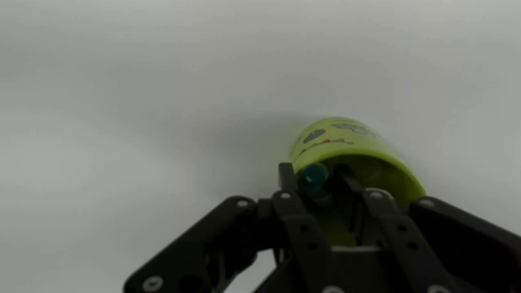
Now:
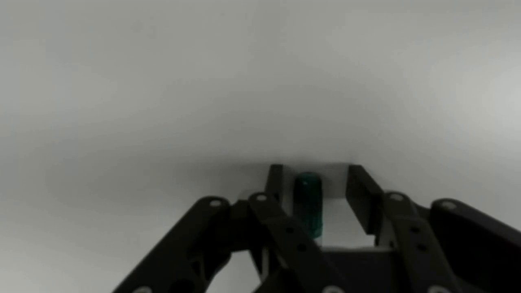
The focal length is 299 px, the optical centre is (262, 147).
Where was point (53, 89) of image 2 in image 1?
out of view
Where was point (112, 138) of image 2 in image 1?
out of view
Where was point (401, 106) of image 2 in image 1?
out of view
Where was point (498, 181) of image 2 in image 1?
out of view
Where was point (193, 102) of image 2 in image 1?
out of view
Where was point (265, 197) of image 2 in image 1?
on the gripper
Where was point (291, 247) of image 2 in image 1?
on the gripper
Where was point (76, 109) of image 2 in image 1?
out of view
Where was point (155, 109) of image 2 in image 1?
out of view
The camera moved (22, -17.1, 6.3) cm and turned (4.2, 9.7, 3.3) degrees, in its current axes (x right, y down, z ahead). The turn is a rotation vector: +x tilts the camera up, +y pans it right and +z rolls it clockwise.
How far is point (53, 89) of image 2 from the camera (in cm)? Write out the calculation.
Match in image 1: out of view, so can't triangulate
Depth by eye ≈ 14.8 cm
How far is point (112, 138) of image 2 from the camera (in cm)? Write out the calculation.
Match in image 1: out of view, so can't triangulate
Depth by eye ≈ 15.5 cm
